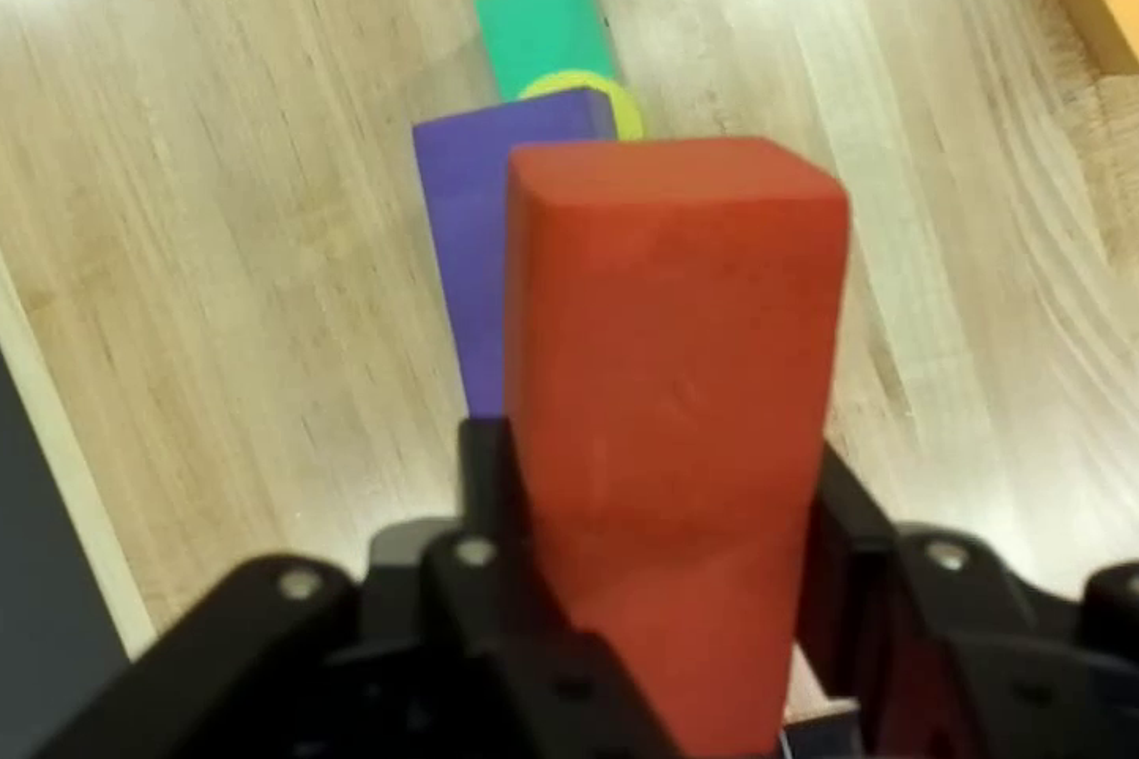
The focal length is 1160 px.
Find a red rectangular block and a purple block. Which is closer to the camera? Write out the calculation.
Red rectangular block: pixel (671, 336), depth: about 13.1 cm
Purple block: pixel (456, 224), depth: about 24.0 cm
Depths: 13.1 < 24.0
Closer to the camera: red rectangular block
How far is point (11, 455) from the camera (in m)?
1.713
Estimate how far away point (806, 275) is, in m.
0.128
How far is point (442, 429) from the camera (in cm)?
49.2
